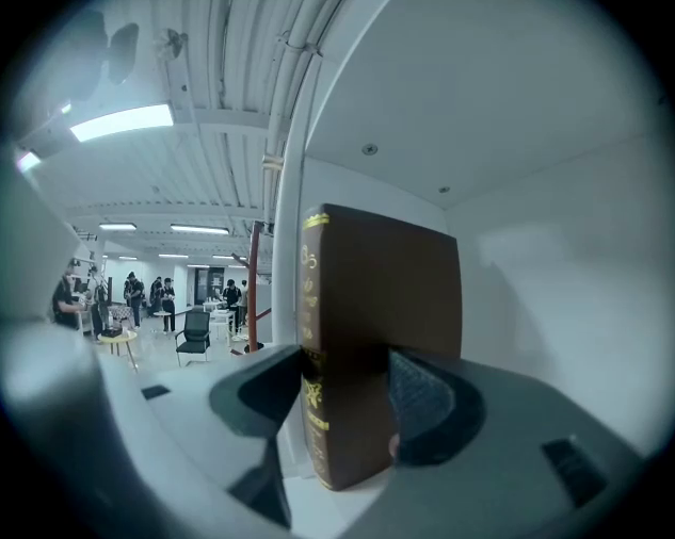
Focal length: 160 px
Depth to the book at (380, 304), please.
96 mm
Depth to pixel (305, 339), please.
89 mm
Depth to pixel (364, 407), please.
87 mm
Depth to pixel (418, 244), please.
105 mm
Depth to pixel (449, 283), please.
113 mm
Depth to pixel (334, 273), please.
89 mm
